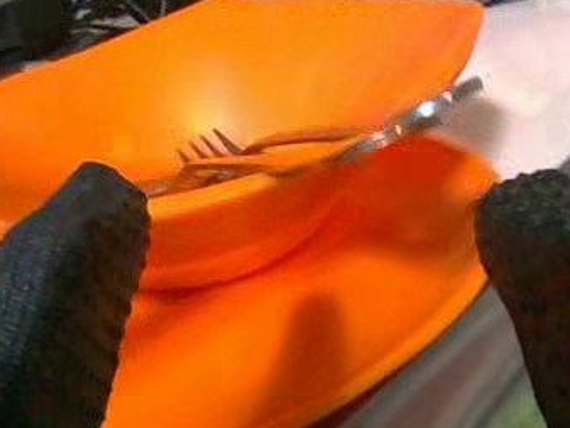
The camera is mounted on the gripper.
**Question:** From this vantage point, how far off is the point at column 306, row 237?
**Answer:** 215 mm

**Question:** How far is the point at column 232, row 347 from the matching orange plate located at column 244, row 371?
**Answer:** 12 mm

**Question:** Taking depth into account, what's the distance between the point at column 306, row 237 and the point at column 65, row 26?
**Answer:** 354 mm

**Question:** Estimate the distance from the camera to the matching orange plate located at column 244, row 371.
**Answer:** 180 mm

**Question:** In the actual world, the point at column 509, row 254 is how far from the point at column 151, row 51?
**Answer:** 243 mm

**Question:** Give me the depth of the point at column 151, row 51.
**Answer:** 306 mm

**Question:** How much distance separates the camera from the point at column 65, row 26?
**Answer:** 489 mm

**Question:** So how far is the point at column 61, row 114 from the point at column 525, row 117?
**Answer:** 198 mm

